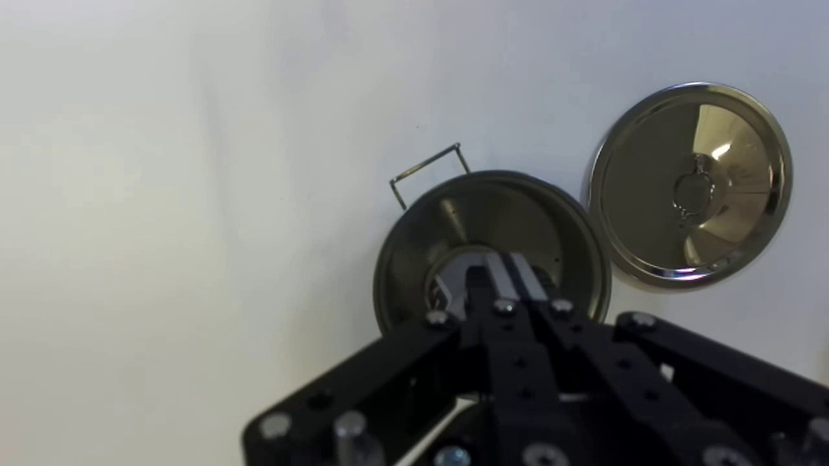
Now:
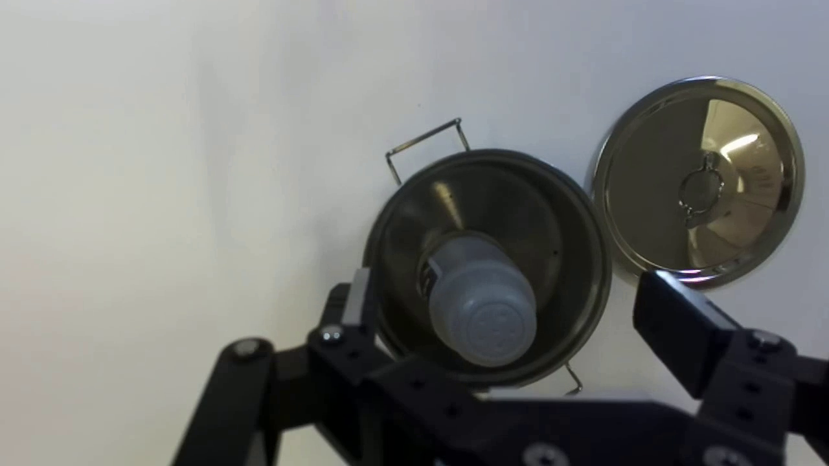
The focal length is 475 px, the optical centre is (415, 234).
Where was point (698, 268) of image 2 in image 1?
[694, 266]
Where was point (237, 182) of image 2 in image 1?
[246, 209]
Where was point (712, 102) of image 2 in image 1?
[703, 107]
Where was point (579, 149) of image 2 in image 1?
[574, 159]
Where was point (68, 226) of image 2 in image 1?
[86, 259]
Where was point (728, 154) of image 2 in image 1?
[718, 156]
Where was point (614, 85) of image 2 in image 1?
[606, 96]
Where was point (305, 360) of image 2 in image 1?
on the gripper
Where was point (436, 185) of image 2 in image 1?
[441, 201]
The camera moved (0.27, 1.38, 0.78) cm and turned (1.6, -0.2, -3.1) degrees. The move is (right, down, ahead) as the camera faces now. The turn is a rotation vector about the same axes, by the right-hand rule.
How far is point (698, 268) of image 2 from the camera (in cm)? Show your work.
Match in image 1: (694, 266)
Lens distortion: small
With the camera's turn undone = (694, 266) rotated by (-1.6, 0.2, 3.1) degrees = (694, 295)
Parallax in y = 295 - 268 = 27 px
Pixels from centre = 295 - 234 = 61 px
Depth = (focal length * move down - pixels from centre * move ahead) / parallax = (475 * 1.38 - 61 * 0.78) / 27 = (655.5 - 47.58) / 27 = 607.92 / 27 = 22.5 cm
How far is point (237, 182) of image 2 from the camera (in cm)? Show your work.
Match in image 1: (246, 209)
Lens distortion: small
With the camera's turn undone = (246, 209) rotated by (-1.6, 0.2, 3.1) degrees = (249, 213)
Parallax in y = 213 - 182 = 31 px
Pixels from centre = 213 - 234 = -21 px
Depth = (focal length * move down - pixels from centre * move ahead) / parallax = (475 * 1.38 - (-21) * 0.78) / 31 = (655.5 - (-16.38)) / 31 = 671.88 / 31 = 21.7 cm
